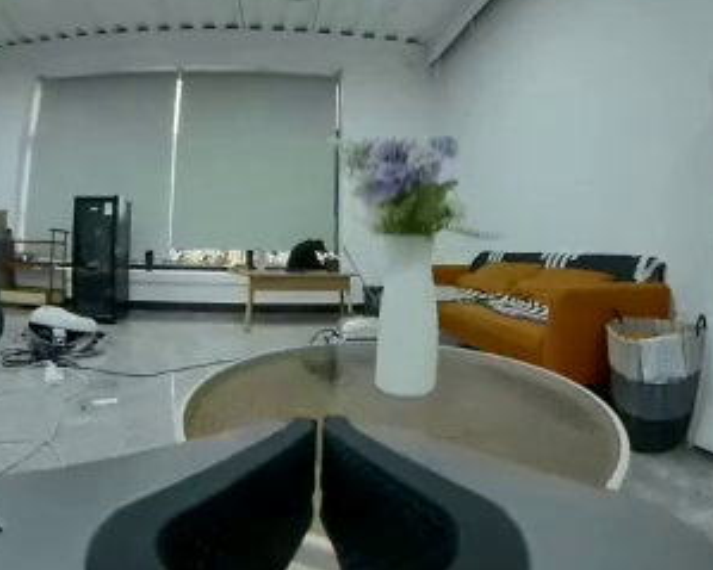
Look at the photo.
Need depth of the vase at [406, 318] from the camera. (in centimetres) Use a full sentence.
The distance between the lens and the vase at [406, 318] is 51.6 cm.
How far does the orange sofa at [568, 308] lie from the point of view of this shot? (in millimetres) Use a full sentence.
The orange sofa at [568, 308] appears at a camera distance of 1270 mm.
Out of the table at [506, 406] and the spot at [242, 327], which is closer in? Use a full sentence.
Measured from the camera, the closer of the table at [506, 406] and the spot at [242, 327] is the table at [506, 406].
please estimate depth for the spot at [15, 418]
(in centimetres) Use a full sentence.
The camera sees the spot at [15, 418] at a depth of 99.1 cm.
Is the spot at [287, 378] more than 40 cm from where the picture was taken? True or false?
True
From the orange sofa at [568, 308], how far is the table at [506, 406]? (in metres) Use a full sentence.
The orange sofa at [568, 308] and the table at [506, 406] sit about 0.976 m from each other.
